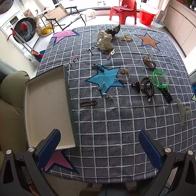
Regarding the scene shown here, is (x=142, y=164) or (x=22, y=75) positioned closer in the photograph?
(x=142, y=164)

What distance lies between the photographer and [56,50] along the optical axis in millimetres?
408

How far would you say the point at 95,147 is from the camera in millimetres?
265

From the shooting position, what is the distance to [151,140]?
0.261 ft

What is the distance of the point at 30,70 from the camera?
1.043m

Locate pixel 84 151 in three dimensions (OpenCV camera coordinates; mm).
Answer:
(-45, 171, 263)

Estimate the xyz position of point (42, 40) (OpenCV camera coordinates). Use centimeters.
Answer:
(-109.0, -116.6, 134.7)

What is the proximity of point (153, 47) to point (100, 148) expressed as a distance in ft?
1.656

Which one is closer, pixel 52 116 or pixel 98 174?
pixel 98 174

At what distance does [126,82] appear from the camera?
1.037 ft

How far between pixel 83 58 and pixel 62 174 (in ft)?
1.554

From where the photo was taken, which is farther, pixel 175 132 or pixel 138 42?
pixel 138 42

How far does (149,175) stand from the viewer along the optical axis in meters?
0.205

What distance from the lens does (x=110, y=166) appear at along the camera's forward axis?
23.9 cm

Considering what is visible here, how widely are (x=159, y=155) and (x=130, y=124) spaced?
223 millimetres

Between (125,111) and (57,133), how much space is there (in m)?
0.229

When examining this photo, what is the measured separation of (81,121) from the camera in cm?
29.3
